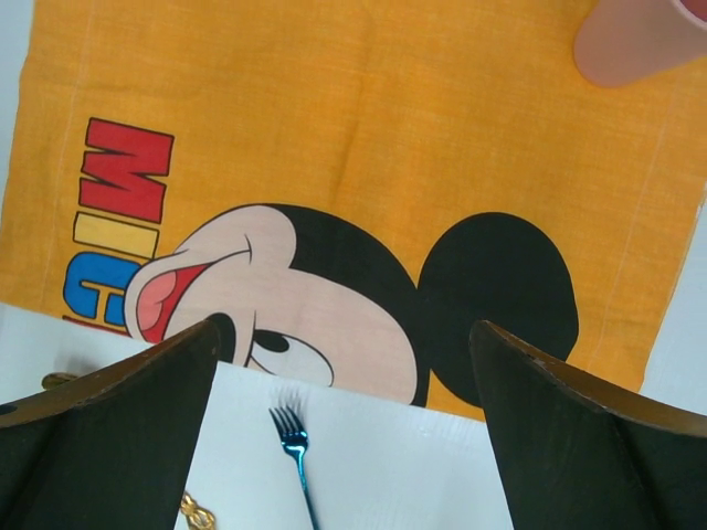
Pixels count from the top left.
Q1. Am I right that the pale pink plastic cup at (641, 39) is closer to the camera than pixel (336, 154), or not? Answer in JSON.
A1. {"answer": true}

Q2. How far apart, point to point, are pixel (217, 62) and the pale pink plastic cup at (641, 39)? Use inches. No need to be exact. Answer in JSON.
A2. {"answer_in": 12}

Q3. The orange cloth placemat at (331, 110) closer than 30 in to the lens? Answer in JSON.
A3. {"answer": true}

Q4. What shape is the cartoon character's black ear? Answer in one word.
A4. Round

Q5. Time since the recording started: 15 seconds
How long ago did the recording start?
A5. The recording started 15 seconds ago.

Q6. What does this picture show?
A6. An orange cloth printed with Mickey Mouse lies on a white surface with a pink cup, a shiny blue fork and some gold-colored items, seen between two dark gripper fingers.

